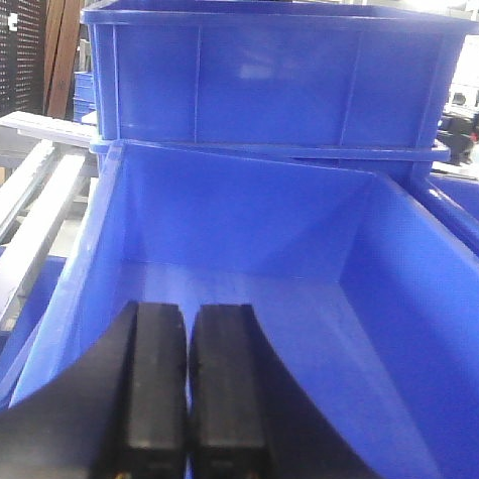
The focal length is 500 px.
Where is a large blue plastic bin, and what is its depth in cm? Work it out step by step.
Location: (190, 71)
Edge pixels: (93, 68), (451, 78)
Apparent size = √((451 - 93)² + (78 - 68)²) = 358 px
Physical size ≈ 43.4 cm
Distance = focal length · physical size / apparent size = 500 · 43.4 / 358 = 60.6 cm
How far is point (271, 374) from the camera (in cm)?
9.2
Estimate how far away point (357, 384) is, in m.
0.520
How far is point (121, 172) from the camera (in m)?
0.556
